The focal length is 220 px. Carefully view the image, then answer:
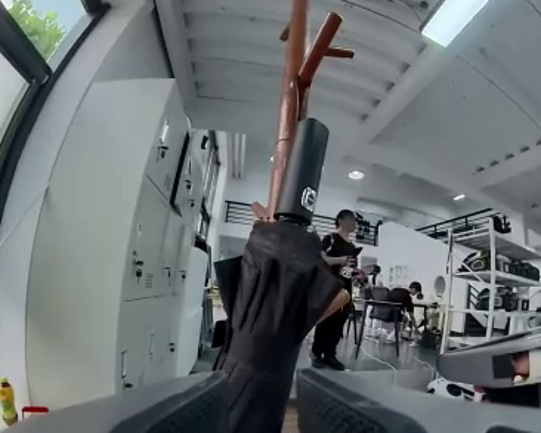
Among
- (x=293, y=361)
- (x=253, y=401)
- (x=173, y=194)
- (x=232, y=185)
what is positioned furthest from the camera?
(x=232, y=185)

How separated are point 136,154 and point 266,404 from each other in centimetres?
85.4

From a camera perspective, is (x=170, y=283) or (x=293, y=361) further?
(x=170, y=283)

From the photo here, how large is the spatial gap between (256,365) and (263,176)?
6.839m

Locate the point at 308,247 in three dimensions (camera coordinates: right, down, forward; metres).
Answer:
(0.025, 0.020, 0.147)

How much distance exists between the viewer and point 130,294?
65.5 cm

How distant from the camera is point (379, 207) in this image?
571.9cm

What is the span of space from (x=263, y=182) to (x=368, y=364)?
5600mm

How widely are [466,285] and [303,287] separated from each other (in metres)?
5.973

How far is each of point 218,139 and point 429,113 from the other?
5.057 metres

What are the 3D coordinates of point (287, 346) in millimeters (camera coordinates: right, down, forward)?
(11, 81, 124)

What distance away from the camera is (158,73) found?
151.6cm

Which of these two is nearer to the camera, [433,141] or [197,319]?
[197,319]

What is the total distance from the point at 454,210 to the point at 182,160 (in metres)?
7.395

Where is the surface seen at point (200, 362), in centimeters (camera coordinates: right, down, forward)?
(-63.6, 129.6, 166.1)

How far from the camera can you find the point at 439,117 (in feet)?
6.588

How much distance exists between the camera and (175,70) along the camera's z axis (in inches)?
66.91

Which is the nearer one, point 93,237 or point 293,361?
point 293,361

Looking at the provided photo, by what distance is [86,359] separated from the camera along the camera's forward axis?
0.496 meters

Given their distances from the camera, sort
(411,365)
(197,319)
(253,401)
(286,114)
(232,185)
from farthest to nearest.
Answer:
(232,185)
(411,365)
(197,319)
(286,114)
(253,401)

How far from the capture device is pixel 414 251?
16.663 ft

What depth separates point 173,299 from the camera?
1.150m

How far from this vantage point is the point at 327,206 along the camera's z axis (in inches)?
218.67
